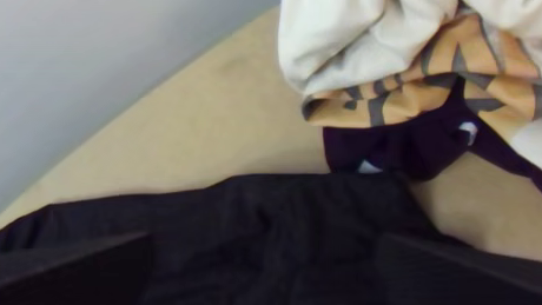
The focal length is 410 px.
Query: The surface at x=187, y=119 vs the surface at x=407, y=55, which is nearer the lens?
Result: In the depth comparison of the surface at x=187, y=119 and the surface at x=407, y=55, the closer one is the surface at x=407, y=55.
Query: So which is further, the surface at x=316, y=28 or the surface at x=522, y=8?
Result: Ranking the surface at x=316, y=28 and the surface at x=522, y=8 by depth, the farther comes out as the surface at x=316, y=28.
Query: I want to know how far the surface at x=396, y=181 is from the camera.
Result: By my estimate, the surface at x=396, y=181 is 249mm from the camera.
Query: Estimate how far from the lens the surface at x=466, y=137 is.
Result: Seen from the camera, the surface at x=466, y=137 lies at a depth of 230mm.
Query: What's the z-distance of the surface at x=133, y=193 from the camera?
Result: The estimated depth of the surface at x=133, y=193 from the camera is 375mm.
